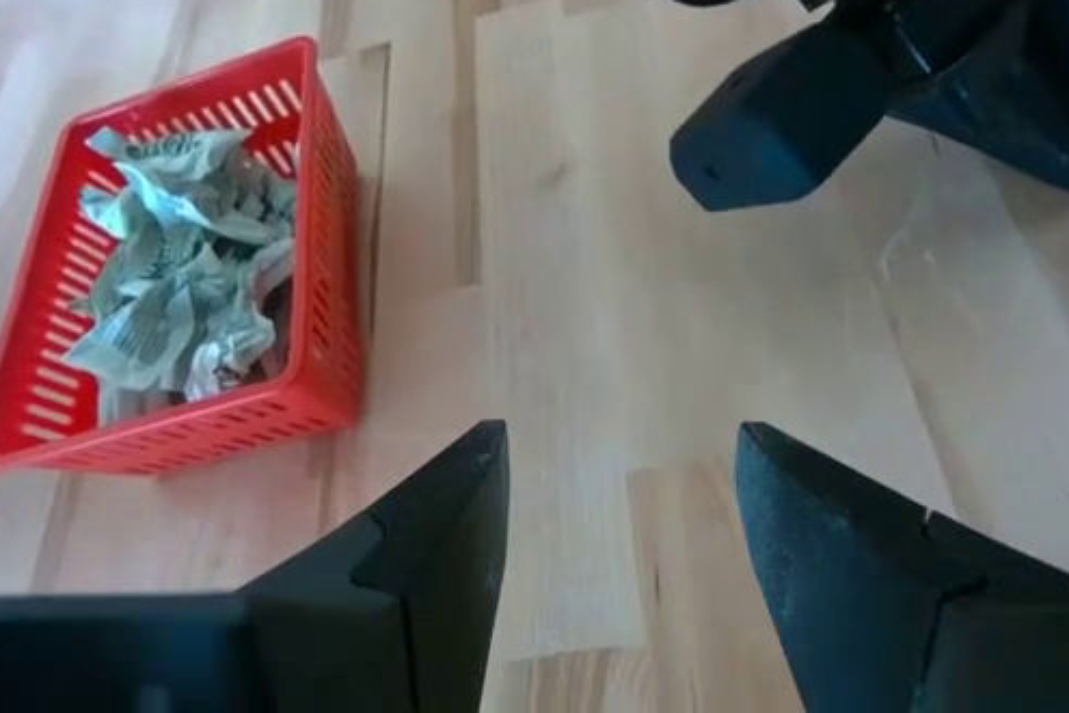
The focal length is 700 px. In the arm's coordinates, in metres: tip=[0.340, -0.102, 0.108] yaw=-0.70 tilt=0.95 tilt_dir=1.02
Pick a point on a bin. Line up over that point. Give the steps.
Bin: pixel (167, 422)
Where the gripper would land: (674, 599)
Gap right in the picture ≈ -0.133 m
Gap up in the picture ≈ 0.041 m
Picture right, in the arm's axes = (cos(yaw), sin(yaw)) = (cos(-0.70), sin(-0.70)) = (0.765, -0.644)
Picture up, in the arm's axes = (-sin(yaw), cos(yaw)) = (0.644, 0.765)
Move = gap right × picture right + gap up × picture up = -0.133 × (0.765, -0.644) + 0.041 × (0.644, 0.765) = (-0.075, 0.117) m
Goal = tip + move = (0.340, -0.102) + (-0.075, 0.117) = (0.265, 0.015) m
Length of the move = √((-0.075)² + 0.117²) = 0.139 m
Lined up already (within 0.02 m)? 0.139 ≥ 0.02, so no
